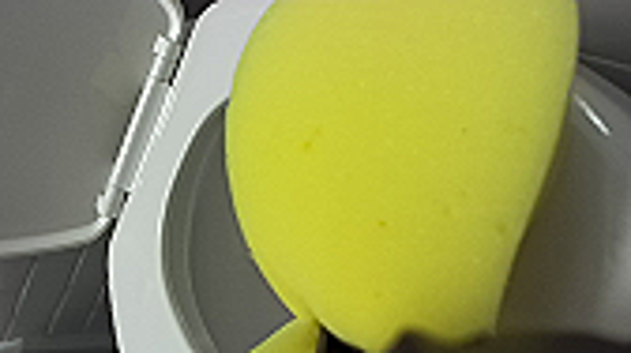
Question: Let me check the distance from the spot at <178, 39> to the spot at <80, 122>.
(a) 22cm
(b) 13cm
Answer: b

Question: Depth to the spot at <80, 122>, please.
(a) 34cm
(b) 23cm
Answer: a

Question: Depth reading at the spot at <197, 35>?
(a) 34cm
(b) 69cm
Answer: a

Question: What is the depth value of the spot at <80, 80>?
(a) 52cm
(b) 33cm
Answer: b

